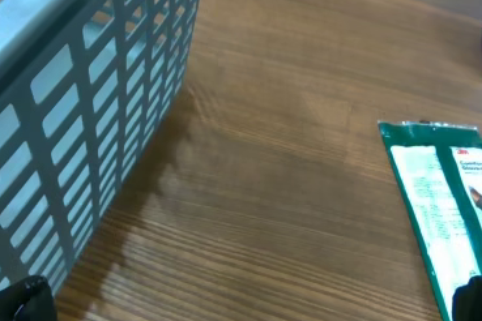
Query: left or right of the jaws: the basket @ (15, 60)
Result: left
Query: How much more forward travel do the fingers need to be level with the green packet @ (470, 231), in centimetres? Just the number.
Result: 28.1
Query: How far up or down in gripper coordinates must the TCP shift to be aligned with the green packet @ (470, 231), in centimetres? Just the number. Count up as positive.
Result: -19.5
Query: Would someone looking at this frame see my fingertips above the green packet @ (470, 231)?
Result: no
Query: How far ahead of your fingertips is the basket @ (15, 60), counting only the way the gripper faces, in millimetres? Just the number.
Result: 61
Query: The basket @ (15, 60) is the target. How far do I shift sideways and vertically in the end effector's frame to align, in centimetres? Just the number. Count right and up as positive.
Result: (-7.7, 3.9)
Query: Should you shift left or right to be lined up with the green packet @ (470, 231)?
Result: right
